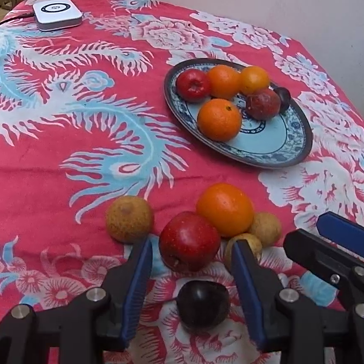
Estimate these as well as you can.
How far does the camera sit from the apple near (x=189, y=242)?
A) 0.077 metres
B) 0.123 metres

B) 0.123 metres

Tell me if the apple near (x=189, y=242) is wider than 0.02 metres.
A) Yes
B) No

A) Yes

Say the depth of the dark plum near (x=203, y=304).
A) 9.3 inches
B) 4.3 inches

B) 4.3 inches

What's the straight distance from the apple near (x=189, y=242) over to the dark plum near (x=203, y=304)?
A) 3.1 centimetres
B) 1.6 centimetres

A) 3.1 centimetres

